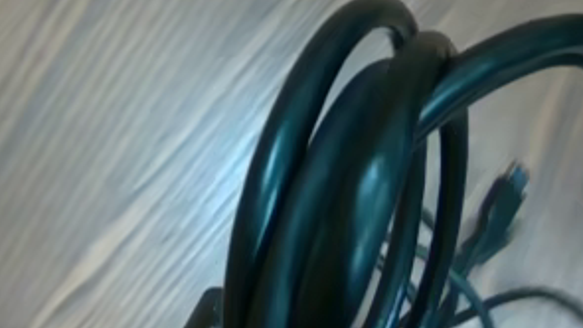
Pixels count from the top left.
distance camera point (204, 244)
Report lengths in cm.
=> 35.1 cm
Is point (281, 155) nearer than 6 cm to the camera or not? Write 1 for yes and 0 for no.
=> 0
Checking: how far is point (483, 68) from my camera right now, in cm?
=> 9.2 cm
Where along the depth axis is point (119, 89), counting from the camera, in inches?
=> 14.6 in
